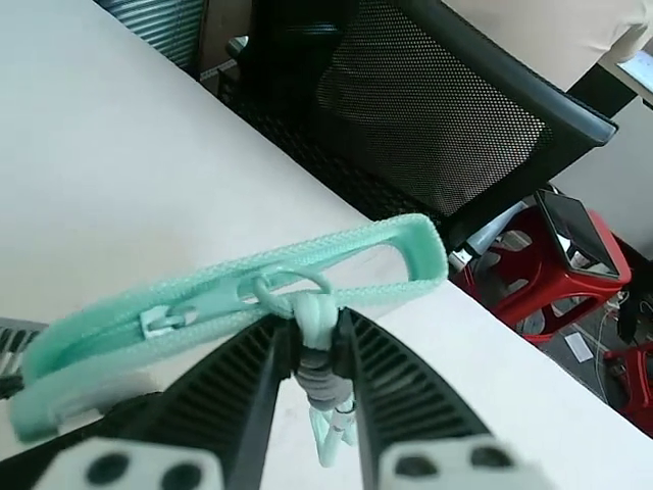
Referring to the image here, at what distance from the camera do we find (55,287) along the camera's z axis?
1.000ft

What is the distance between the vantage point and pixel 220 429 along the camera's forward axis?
8.8 cm

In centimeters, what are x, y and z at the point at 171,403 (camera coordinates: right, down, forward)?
(-3.3, 3.1, 9.2)

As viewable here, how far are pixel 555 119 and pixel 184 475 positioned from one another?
0.53 meters

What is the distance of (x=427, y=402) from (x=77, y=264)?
30.0cm

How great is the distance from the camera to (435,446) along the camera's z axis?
0.08 m

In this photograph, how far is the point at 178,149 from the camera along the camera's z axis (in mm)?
418

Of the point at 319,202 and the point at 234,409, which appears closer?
the point at 234,409

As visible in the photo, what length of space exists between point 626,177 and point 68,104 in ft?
7.16

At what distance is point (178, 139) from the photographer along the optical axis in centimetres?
42.4

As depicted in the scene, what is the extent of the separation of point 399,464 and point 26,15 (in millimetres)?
520

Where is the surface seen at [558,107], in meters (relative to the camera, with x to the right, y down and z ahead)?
(0.236, -0.146, 0.491)

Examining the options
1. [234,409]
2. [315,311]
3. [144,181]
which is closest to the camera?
[234,409]

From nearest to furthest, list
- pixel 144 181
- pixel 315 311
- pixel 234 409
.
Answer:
pixel 234 409
pixel 315 311
pixel 144 181

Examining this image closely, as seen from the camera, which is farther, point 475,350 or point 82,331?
point 475,350

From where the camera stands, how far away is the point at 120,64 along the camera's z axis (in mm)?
442

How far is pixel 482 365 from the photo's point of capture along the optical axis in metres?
0.46

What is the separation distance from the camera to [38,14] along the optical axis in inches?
16.90

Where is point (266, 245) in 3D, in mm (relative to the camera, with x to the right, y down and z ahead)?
(-61, 0, 403)

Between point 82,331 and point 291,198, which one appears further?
point 291,198

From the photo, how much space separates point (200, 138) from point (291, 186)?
9.6 cm

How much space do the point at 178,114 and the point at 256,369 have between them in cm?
39.2

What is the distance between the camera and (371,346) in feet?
0.37
